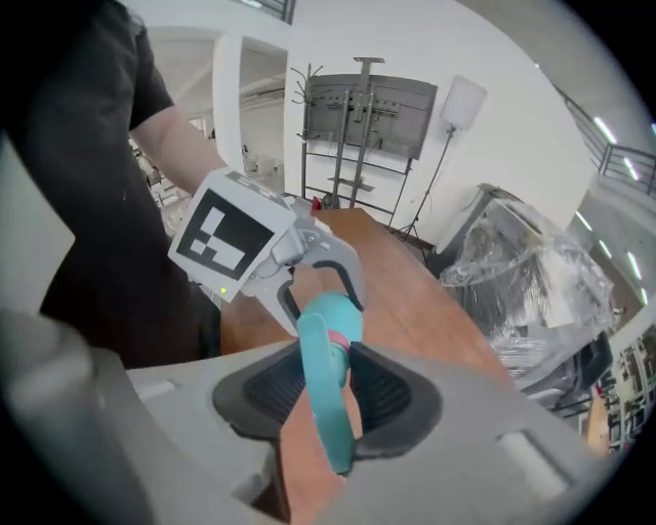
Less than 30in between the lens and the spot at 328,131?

no

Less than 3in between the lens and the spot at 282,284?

no

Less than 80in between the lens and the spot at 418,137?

yes

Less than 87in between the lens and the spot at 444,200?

yes

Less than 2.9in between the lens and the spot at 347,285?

no

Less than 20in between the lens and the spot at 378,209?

no

